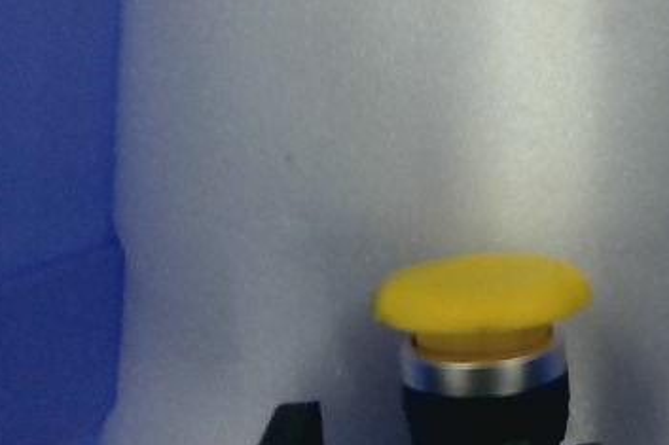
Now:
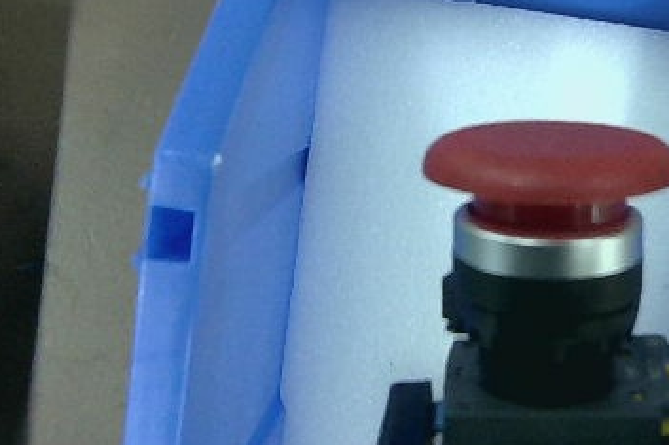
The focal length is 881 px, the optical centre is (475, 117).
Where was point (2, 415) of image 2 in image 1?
out of view
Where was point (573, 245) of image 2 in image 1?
moved
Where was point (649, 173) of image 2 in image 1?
moved
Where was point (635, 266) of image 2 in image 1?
moved
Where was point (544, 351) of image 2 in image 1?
moved
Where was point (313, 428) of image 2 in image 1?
[170, 278]
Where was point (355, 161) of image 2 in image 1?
out of view
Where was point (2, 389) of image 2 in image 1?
out of view
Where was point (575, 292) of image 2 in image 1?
moved
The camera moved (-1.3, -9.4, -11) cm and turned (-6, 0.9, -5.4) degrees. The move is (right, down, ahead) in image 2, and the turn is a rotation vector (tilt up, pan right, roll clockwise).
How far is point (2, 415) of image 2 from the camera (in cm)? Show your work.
In image 1: out of view, so can't triangulate
Estimated depth ≈ 31.5 cm
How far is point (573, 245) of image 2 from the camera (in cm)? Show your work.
In image 1: it moved, so can't triangulate
Estimated depth ≈ 13.3 cm
